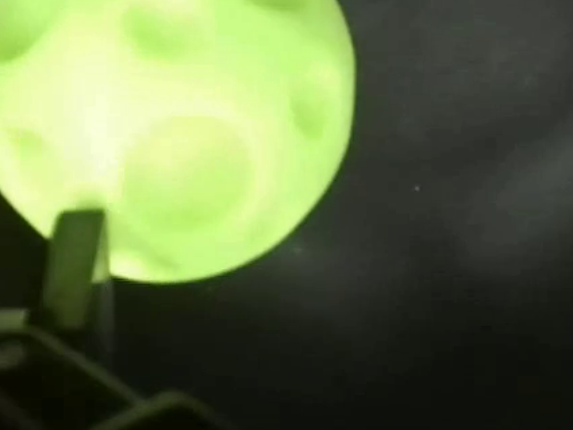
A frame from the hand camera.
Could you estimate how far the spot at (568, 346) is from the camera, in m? 0.201 m.
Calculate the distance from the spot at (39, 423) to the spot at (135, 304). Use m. 0.101 m.
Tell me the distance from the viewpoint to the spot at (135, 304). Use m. 0.197 m.
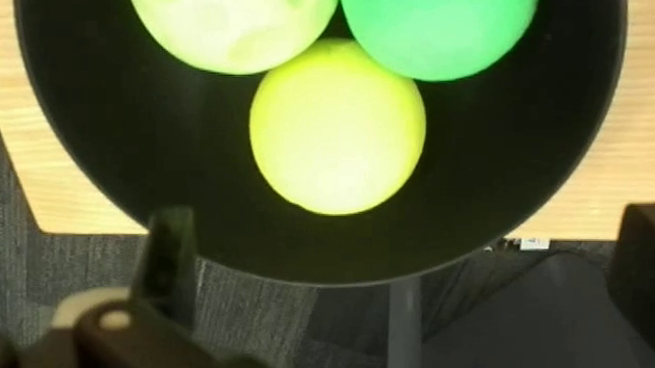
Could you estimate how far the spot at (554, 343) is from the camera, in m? 1.301 m.
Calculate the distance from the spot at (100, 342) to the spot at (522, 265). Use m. 1.486 m.
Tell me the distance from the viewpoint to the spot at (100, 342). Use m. 0.103 m.
